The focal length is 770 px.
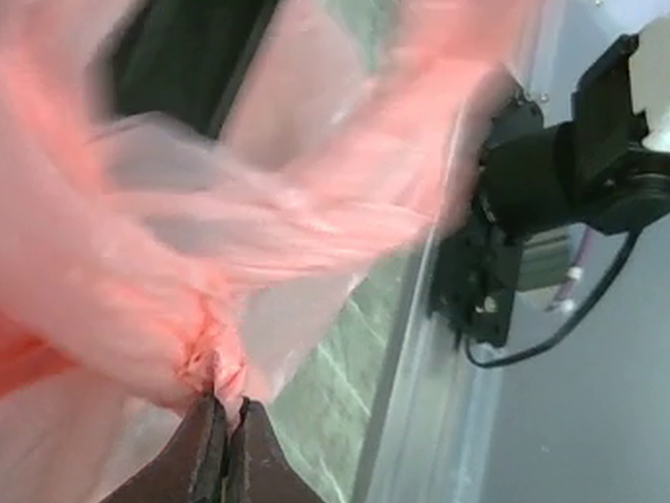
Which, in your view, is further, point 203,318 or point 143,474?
point 203,318

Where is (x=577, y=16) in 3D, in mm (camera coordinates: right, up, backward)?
(202, 195, -679)

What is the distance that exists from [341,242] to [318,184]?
11mm

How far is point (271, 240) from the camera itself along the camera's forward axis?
0.13m

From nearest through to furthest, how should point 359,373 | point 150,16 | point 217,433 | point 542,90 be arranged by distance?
point 217,433 → point 150,16 → point 359,373 → point 542,90

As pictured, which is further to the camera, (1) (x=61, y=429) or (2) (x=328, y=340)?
(2) (x=328, y=340)

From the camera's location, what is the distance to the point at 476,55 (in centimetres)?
14.4

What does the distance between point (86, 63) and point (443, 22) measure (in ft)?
0.21

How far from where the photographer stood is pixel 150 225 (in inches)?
5.11

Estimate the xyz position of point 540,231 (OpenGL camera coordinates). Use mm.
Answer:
(128, 12, -497)

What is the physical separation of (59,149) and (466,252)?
0.38m

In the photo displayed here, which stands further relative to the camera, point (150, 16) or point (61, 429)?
point (61, 429)

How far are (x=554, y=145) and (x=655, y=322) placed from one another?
278 millimetres

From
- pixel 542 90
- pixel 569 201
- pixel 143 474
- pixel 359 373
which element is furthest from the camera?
pixel 542 90

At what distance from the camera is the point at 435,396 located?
0.45m

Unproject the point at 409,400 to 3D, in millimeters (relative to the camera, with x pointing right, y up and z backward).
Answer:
(42, -85, -432)

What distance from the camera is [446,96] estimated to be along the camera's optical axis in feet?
0.48

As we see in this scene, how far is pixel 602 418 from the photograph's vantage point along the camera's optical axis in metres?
0.57

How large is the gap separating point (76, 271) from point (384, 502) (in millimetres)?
312

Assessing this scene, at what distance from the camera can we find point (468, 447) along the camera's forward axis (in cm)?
45.8

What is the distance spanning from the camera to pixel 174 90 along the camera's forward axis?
0.481 ft

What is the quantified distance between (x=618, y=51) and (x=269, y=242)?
0.35 metres

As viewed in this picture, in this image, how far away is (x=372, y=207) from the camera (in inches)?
5.53
